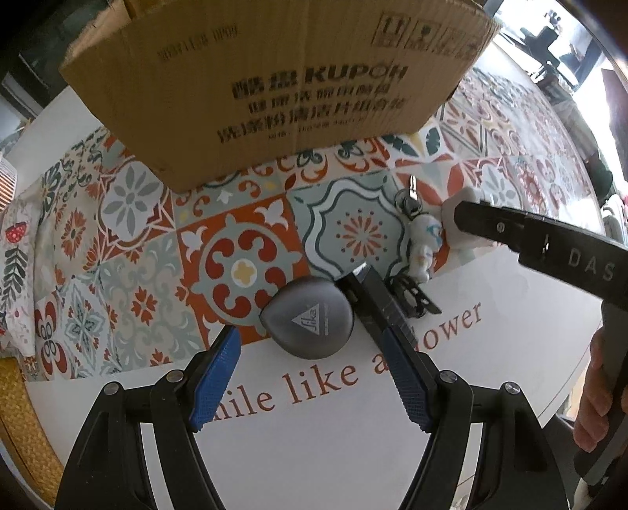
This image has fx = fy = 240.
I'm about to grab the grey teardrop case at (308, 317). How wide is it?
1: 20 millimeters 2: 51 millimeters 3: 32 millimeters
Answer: 2: 51 millimeters
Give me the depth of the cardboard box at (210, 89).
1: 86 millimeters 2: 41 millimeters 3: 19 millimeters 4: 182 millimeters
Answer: 1: 86 millimeters
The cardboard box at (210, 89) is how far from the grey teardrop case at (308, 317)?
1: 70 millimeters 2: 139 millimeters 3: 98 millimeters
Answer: 2: 139 millimeters
